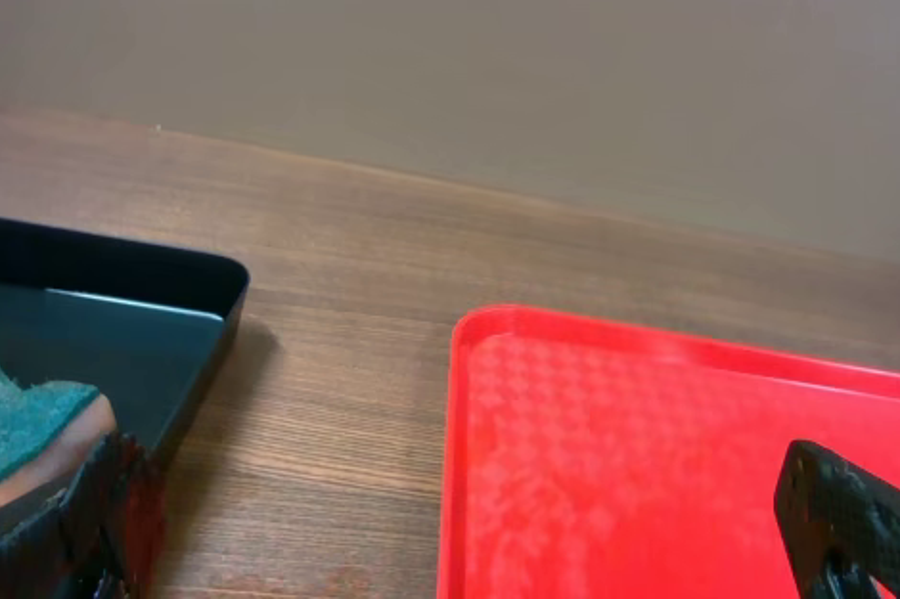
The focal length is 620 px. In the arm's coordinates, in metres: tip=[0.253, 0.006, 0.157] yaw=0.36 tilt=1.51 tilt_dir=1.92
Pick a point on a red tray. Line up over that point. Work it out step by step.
Red tray: at (623, 425)
Spot straight below the gripper: below the picture
Gap right in the picture ≈ 0.126 m
Gap up in the picture ≈ 0.201 m
Picture right, in the arm's axes = (cos(yaw), sin(yaw)) = (cos(0.36), sin(0.36)) = (0.936, 0.352)
Picture up, in the arm's axes = (-sin(yaw), cos(yaw)) = (-0.352, 0.936)
Move = gap right * picture right + gap up * picture up = 0.126 * (0.936, 0.352) + 0.201 * (-0.352, 0.936) = (0.047, 0.232) m
New position = tip + move = (0.253, 0.006) + (0.047, 0.232) = (0.300, 0.238) m
Length of the move = sqrt(0.047^2 + 0.232^2) = 0.237 m
Lined up before the move (within 0.02 m)? 0.237 >= 0.02, so no
